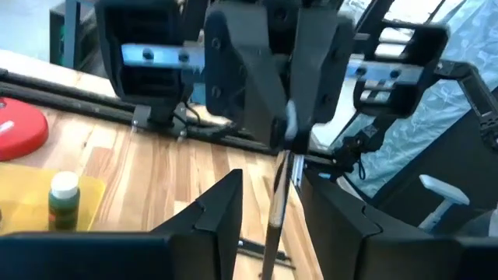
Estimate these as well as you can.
[request] The distance from the gripper fingertips to the yellow tray near (25, 181) is what?
a: 26 cm
b: 41 cm
c: 104 cm
d: 65 cm
[reply] b
